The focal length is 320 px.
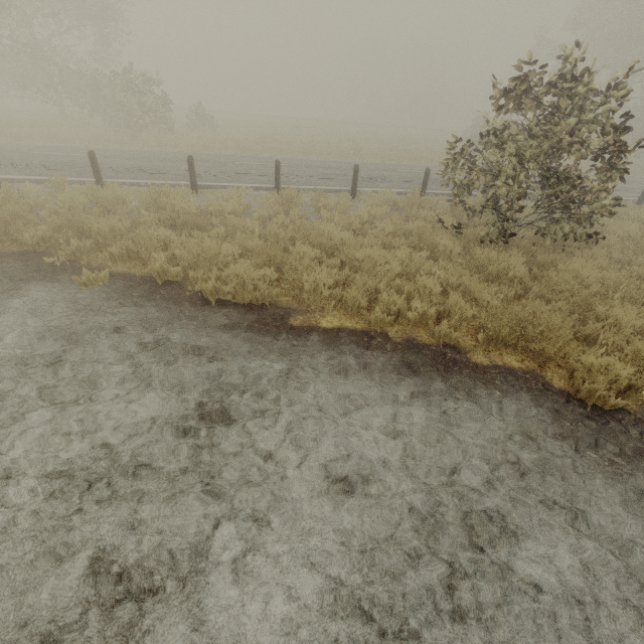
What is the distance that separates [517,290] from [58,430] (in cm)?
715

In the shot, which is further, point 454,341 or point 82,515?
point 454,341

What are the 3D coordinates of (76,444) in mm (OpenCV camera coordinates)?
(-2417, 1206, 3176)

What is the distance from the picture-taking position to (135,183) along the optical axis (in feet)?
33.1

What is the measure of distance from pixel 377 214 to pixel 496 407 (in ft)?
19.9

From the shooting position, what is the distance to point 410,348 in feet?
15.3

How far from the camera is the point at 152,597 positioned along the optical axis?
2.27m

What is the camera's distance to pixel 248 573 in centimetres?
243

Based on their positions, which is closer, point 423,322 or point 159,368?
point 159,368

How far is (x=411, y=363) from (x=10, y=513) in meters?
4.27

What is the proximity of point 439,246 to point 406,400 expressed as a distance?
167 inches

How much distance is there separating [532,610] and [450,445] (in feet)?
4.42

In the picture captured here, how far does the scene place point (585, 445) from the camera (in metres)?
3.52

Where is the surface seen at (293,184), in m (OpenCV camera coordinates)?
(-1.02, -4.87, 11.41)

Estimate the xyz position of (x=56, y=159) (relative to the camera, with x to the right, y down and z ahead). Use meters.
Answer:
(-9.42, -5.77, 11.44)

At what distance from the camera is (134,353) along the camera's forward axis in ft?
13.9

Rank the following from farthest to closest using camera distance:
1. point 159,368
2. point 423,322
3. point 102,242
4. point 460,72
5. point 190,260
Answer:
point 460,72 → point 102,242 → point 190,260 → point 423,322 → point 159,368

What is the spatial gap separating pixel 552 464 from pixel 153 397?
14.3 ft

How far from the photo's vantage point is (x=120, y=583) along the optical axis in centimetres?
232

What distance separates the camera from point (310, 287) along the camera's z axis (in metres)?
5.20

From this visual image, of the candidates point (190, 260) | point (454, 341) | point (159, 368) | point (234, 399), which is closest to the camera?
point (234, 399)

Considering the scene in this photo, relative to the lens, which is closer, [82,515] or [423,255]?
[82,515]

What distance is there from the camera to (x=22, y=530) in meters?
2.54
